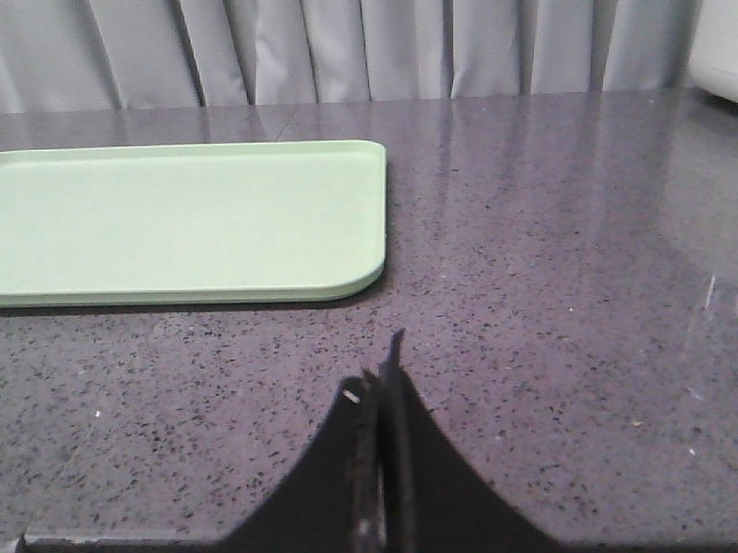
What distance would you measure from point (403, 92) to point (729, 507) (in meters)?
0.636

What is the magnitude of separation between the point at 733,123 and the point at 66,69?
771mm

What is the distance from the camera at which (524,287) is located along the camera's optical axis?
0.305m

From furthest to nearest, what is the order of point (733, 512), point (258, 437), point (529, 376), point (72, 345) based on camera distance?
point (72, 345) → point (529, 376) → point (258, 437) → point (733, 512)

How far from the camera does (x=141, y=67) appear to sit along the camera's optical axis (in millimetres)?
725

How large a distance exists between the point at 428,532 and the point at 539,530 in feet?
0.042

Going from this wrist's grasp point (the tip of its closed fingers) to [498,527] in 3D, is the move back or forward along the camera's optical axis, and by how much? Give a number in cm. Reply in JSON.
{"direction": "back", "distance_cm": 5.2}

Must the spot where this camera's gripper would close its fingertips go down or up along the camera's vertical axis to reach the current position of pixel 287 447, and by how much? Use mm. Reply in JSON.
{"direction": "down", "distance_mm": 37}

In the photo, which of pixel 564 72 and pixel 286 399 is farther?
pixel 564 72

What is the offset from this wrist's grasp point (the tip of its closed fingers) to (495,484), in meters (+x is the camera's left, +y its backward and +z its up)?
(-0.041, -0.077, -0.043)

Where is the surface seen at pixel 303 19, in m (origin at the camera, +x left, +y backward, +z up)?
(0.076, -0.704, 0.301)

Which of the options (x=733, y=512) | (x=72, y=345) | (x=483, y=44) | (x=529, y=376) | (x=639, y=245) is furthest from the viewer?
(x=483, y=44)

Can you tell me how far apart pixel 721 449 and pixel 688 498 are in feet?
0.095

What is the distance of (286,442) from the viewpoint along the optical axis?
0.215 meters

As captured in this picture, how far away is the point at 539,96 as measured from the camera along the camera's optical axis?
2.333 ft

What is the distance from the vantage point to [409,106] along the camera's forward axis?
0.694 metres

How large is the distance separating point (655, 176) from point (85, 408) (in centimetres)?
41.7

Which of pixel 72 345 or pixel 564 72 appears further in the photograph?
pixel 564 72

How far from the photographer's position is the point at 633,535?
175 millimetres

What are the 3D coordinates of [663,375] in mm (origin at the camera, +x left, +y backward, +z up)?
(-124, -238, -47)

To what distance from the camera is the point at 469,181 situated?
45.5cm

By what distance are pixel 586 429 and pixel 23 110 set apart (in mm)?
814

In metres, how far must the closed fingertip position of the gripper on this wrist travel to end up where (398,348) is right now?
0.140

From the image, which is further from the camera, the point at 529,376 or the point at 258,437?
the point at 529,376

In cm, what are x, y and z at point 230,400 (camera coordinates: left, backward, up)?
(5.6, -23.8, -5.7)

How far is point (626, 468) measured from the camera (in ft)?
0.647

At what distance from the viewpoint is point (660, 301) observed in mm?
288
